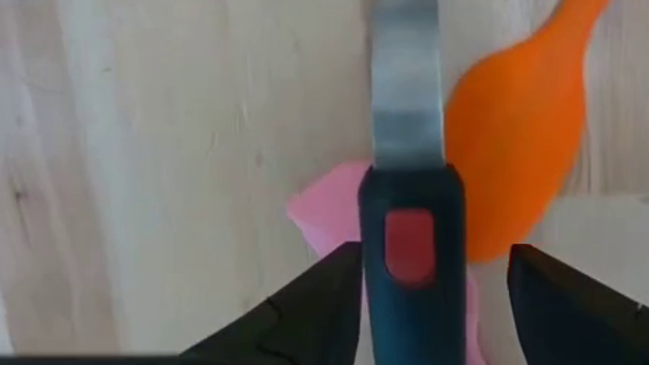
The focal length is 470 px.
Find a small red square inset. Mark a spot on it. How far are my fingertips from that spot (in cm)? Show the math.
Where the fingertips would meet: pixel (438, 262), depth ~ 10.9 cm
Small red square inset: pixel (410, 246), depth ~ 11.3 cm
Ahead = object depth - fingertip depth = 11.3 - 10.9 = 0.4 cm
Right of the fingertips ~ -0.6 cm
Down from the fingertips ~ -0.3 cm
Distance = sqrt(ahead**2 + right**2 + down**2) = sqrt(0.4**2 + (-0.6)**2 + (-0.3)**2) = 0.8 cm
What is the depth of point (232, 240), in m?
0.15
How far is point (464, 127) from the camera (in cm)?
13.2
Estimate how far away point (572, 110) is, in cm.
12.9
